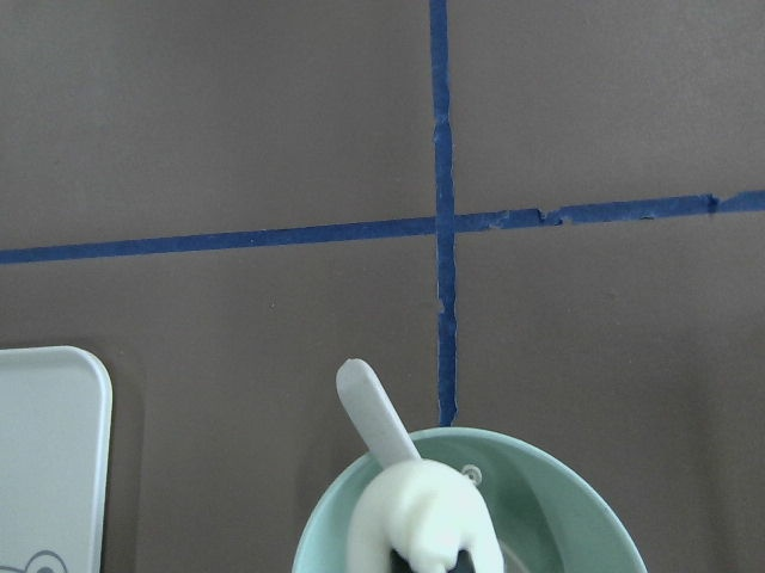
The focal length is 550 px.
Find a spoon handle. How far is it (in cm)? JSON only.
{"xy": [365, 400], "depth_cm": 21.7}
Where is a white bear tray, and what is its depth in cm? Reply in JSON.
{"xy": [54, 388], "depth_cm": 34.1}
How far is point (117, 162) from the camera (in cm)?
36.5
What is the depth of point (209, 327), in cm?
32.3
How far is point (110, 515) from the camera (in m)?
0.316
